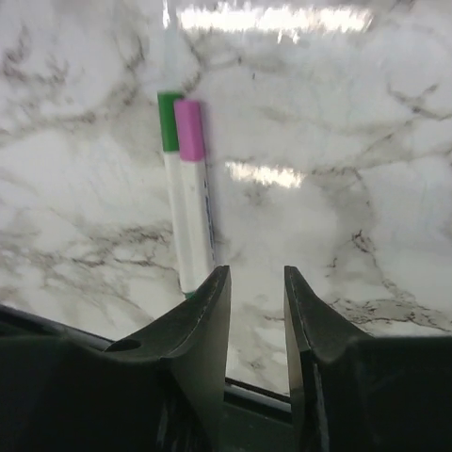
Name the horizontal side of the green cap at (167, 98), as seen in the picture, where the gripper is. right
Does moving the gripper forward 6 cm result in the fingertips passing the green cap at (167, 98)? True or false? False
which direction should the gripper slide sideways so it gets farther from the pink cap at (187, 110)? right
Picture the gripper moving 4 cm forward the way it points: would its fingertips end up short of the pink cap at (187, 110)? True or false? True
